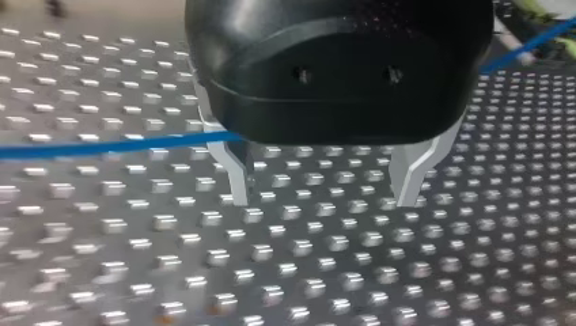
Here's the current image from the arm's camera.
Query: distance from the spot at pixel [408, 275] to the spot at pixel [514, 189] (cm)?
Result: 12.0
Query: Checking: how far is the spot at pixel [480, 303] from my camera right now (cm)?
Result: 20.4
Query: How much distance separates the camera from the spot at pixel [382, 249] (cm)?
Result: 20.7
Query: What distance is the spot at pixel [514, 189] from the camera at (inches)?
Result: 10.7
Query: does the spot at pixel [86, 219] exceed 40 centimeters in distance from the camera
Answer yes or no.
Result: No
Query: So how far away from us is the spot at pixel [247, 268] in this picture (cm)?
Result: 17.8
